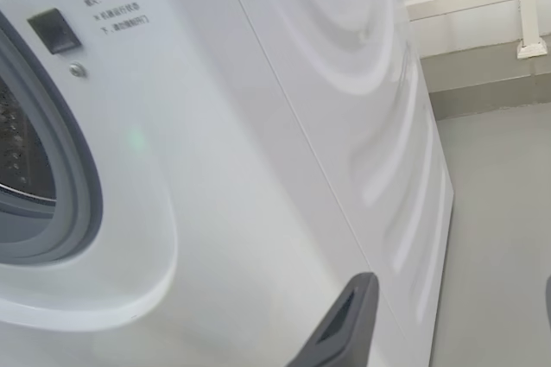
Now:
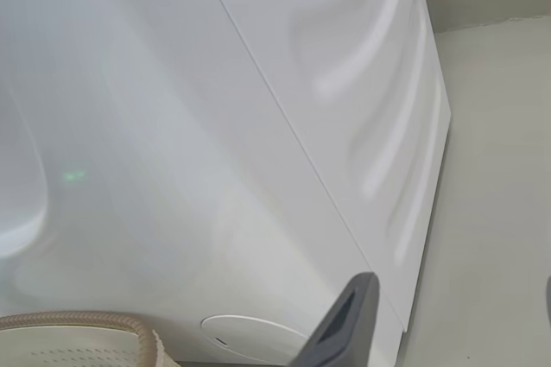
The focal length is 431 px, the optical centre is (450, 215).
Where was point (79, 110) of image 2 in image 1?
[218, 225]
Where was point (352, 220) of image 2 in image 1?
[386, 290]
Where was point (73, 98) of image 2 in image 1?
[217, 218]
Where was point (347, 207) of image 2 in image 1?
[383, 280]
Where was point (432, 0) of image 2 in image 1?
[433, 95]
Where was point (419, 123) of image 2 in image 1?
[430, 206]
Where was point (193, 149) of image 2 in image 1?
[293, 248]
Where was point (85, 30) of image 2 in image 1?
[240, 181]
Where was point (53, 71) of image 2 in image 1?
[209, 202]
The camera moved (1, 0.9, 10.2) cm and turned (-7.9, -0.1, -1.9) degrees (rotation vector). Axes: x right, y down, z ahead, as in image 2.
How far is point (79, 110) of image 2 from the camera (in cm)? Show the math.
In image 1: (218, 225)
Lens distortion: too large to triangulate
Depth: about 18.8 cm
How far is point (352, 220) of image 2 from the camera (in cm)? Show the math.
In image 1: (386, 290)
Lens distortion: small
With the camera's turn undone = (386, 290) rotated by (7.9, 0.1, 1.9) degrees = (386, 228)
Disparity in x = 386 - 352 = 34 px
Pixels from centre = 386 - 450 = -64 px
Depth = (focal length * move right - pixels from centre * move ahead) / disparity = (431 * 1 - (-64) * 10.2) / 34 = (431 - (-652.8)) / 34 = 1083.8 / 34 = 31.9 cm
